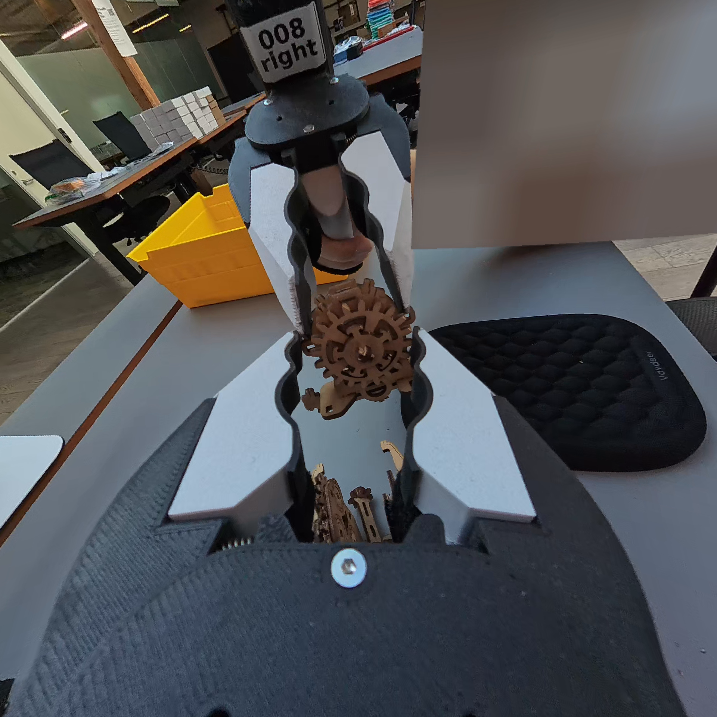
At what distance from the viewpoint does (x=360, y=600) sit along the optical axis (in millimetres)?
46

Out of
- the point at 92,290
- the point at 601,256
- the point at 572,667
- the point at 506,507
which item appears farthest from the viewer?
the point at 92,290

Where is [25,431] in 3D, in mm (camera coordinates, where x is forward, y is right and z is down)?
(376, -416, 91)

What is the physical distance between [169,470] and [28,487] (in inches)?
15.21

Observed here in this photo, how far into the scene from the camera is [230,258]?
0.39 m

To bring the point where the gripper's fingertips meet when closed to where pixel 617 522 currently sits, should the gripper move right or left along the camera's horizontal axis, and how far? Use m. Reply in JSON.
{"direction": "right", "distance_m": 0.144}

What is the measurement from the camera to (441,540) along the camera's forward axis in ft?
0.19

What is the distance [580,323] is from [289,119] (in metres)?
0.25

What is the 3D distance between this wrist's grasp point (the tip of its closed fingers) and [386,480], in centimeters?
12.2

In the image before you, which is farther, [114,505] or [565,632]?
[114,505]

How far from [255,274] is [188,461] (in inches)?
14.65

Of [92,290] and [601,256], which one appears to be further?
[92,290]

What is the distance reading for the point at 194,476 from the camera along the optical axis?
0.07 metres

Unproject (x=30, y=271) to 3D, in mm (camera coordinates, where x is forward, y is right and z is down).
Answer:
(3778, -4116, -1090)

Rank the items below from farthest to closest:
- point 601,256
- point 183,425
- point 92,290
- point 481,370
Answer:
1. point 92,290
2. point 601,256
3. point 481,370
4. point 183,425

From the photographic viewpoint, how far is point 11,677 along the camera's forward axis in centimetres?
19.9

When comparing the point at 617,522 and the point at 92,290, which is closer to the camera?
the point at 617,522

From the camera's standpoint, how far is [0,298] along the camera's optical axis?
363.6 centimetres

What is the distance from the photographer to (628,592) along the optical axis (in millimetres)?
50

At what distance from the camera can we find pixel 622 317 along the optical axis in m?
0.25

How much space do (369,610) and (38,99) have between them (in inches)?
230.72

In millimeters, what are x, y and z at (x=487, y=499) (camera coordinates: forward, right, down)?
(64, 28, 30)

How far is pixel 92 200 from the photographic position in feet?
5.45

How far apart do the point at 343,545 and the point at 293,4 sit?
22.6 centimetres

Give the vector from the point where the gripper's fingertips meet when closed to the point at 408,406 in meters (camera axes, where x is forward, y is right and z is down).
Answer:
(0.082, 0.040, 0.052)

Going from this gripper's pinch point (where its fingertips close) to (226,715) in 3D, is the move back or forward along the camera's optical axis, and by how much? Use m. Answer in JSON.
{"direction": "back", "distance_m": 0.115}
